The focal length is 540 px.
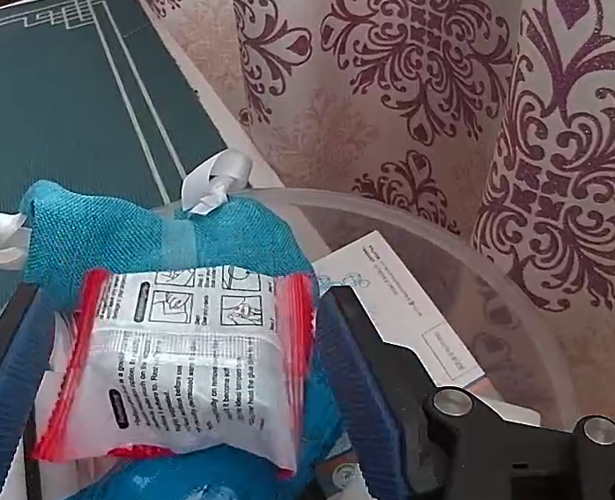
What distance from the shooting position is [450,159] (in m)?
0.316

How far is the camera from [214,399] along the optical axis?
119 millimetres

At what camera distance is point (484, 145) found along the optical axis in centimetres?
28.0

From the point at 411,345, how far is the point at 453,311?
0.167ft

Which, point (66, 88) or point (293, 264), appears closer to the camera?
point (293, 264)

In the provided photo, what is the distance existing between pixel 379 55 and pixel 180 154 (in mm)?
133

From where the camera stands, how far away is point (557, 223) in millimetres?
188

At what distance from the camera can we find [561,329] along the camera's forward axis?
22.3cm

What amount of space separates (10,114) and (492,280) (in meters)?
0.336

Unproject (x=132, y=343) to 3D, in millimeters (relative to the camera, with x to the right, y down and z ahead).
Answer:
(-40, 23, 123)

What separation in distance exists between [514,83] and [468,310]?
9.6 centimetres

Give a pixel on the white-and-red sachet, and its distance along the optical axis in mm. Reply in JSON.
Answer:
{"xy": [190, 366], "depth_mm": 120}

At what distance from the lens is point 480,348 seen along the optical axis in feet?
0.717

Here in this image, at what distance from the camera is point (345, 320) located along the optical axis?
107 mm

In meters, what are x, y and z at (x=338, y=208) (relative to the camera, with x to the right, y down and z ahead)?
(0.014, -0.018, 0.242)

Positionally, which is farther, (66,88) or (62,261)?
(66,88)

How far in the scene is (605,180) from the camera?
168 mm

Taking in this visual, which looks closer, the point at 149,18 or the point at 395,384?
the point at 395,384

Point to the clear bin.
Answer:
(516, 304)
